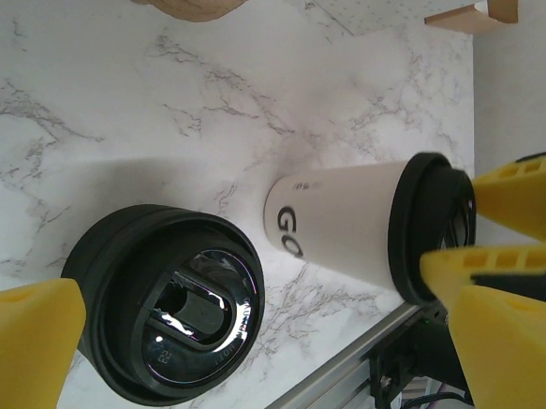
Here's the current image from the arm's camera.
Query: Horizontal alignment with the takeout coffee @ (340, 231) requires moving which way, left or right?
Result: Right
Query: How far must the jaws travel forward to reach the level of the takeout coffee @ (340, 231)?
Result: 107 mm
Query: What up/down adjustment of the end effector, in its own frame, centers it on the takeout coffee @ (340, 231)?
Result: Down: 56 mm
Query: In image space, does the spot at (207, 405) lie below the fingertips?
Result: Yes
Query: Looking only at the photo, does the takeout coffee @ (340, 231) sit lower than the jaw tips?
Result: No
